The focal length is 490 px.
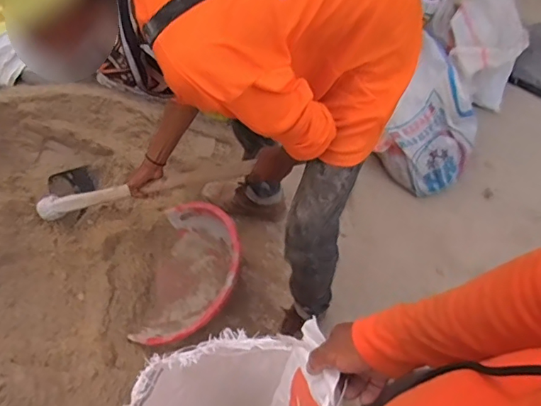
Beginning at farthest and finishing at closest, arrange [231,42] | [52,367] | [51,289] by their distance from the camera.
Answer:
1. [51,289]
2. [52,367]
3. [231,42]

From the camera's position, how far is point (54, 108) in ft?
5.364

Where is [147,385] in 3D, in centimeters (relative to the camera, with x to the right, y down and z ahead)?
(-18.5, 27.4, 72.3)

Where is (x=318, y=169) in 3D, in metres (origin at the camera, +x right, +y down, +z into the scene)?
(0.093, -0.066, 0.953)

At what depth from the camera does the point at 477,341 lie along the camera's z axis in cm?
48.9

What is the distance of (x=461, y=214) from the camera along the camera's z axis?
1649 millimetres

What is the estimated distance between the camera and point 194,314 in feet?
4.767

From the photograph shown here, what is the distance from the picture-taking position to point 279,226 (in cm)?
158.7

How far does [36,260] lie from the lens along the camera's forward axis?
1388mm

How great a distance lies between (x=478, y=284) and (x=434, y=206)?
1.223 m

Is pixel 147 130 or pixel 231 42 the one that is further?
pixel 147 130

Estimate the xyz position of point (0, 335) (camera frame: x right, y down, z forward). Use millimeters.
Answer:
(-706, 345, 1243)

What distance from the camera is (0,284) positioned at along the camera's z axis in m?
1.316

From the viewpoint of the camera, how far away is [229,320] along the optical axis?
1.442 meters

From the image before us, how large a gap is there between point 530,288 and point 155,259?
1264 mm

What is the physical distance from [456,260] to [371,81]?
92.5cm

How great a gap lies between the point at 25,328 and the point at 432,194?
1311 mm

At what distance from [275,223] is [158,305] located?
45.2 cm

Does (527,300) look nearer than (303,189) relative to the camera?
Yes

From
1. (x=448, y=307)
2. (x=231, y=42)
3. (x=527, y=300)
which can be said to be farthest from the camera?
(x=231, y=42)

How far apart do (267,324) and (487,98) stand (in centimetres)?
117.4

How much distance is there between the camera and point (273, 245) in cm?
157.0

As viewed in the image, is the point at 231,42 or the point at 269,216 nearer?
the point at 231,42
